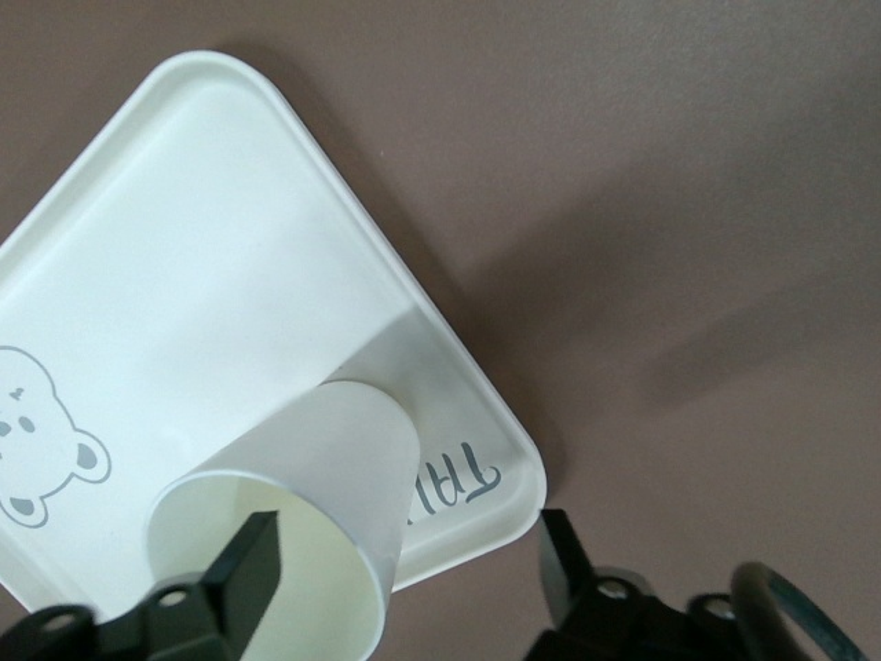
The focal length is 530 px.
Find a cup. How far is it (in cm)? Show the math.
Pixel: (332, 462)
Edge pixels: (165, 490), (400, 542)
Size in the image = √((400 - 165)² + (542 - 490)²) = 241 px
Real size ≈ 6.5 cm
Depth = focal length × real size / size in the image = 530 × 6.5 / 241 = 14.3 cm
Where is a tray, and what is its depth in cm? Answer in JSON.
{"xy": [200, 274], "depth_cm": 21.2}
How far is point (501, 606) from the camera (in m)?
0.240
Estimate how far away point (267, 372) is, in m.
0.220
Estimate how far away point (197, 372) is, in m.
0.228
